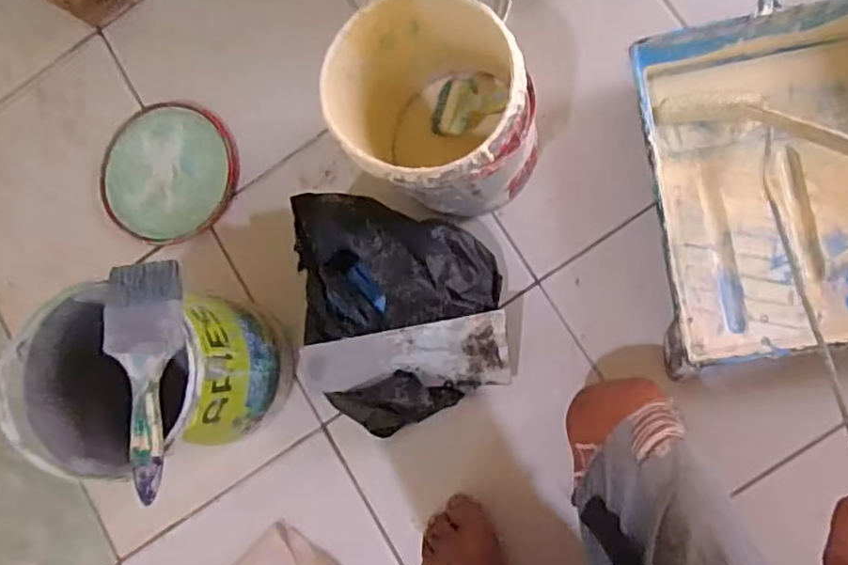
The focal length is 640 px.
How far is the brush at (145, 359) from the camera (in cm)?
56.0
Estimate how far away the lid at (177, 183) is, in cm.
77.9
